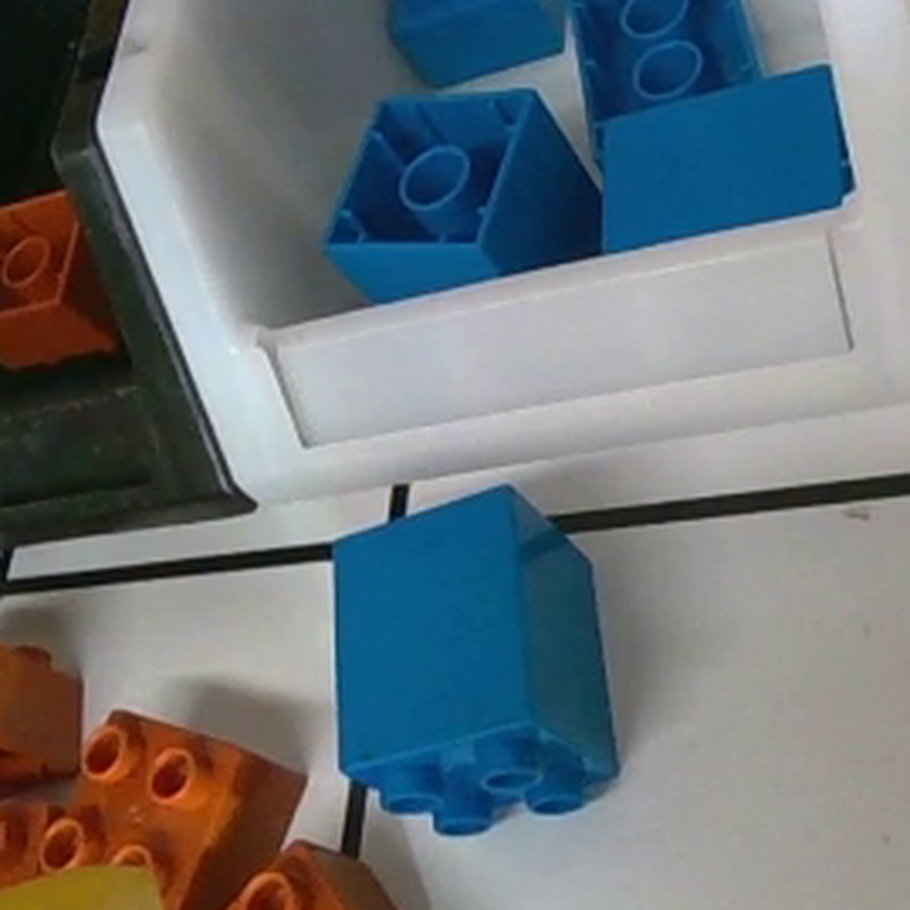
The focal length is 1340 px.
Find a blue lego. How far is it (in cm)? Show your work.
Location: (471, 688)
Edge pixels: (443, 506), (488, 824)
Span in pixels = sqrt((488 - 443)^2 + (824 - 506)^2) = 321 px
Actual span ≈ 4.9 cm
Depth = focal length * actual span / span in pixels = 1340 * 4.9 / 321 = 20.5 cm
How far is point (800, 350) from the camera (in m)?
0.188
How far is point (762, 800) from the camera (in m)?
0.196
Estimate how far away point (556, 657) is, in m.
0.198
